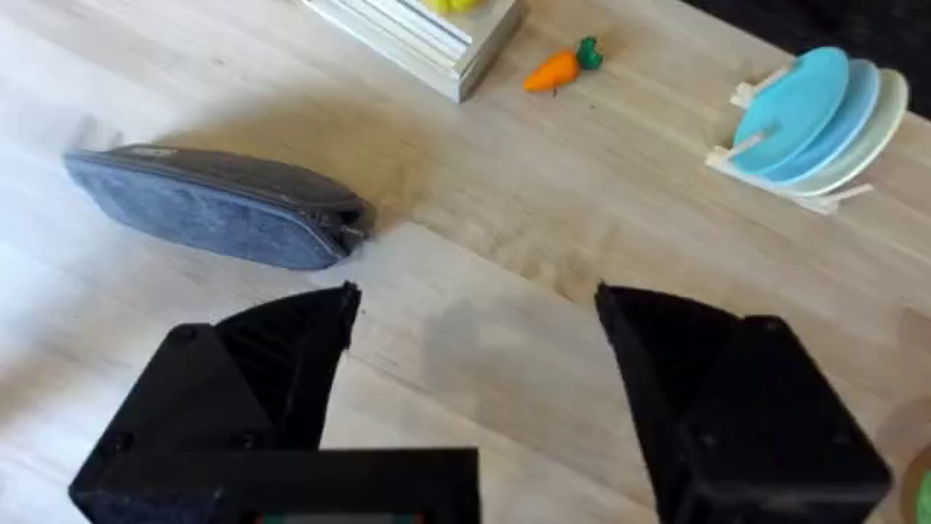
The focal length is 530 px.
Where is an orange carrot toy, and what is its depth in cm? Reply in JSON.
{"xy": [568, 63], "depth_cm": 49.3}
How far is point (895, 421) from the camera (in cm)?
48.9
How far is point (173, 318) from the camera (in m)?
0.487
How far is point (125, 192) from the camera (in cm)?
42.9
